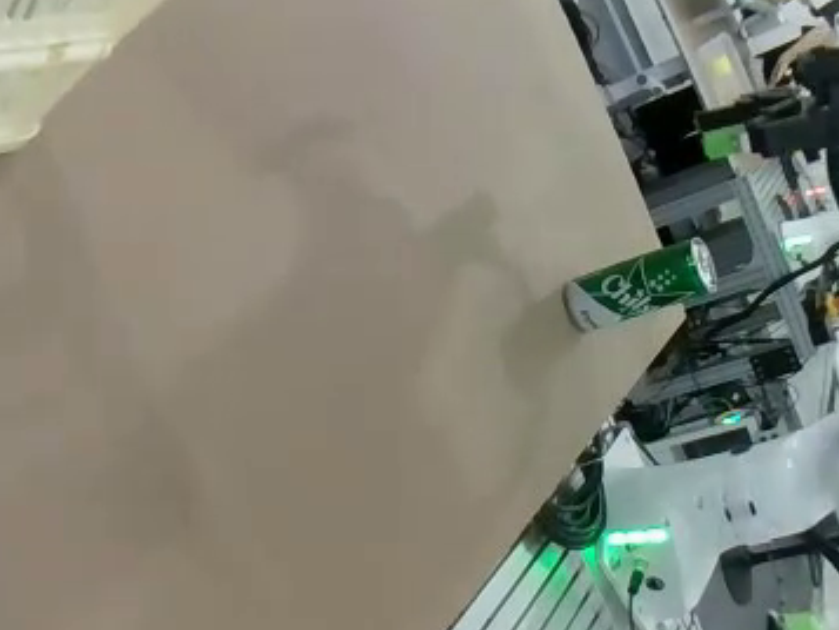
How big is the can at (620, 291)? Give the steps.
Physical size ≈ 14.0 cm
Edges: (566, 309), (710, 263)
Apparent size = √((710 - 566)² + (309 - 263)²) = 151 px
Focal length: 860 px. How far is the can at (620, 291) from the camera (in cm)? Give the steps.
Depth = focal length · physical size / apparent size = 860 · 14.0 / 151 = 79.7 cm
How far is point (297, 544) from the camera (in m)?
0.438
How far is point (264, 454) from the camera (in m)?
0.432
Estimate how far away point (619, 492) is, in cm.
98.7
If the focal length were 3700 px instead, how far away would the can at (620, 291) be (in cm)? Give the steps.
Depth = focal length · physical size / apparent size = 3700 · 14.0 / 151 = 343.0 cm
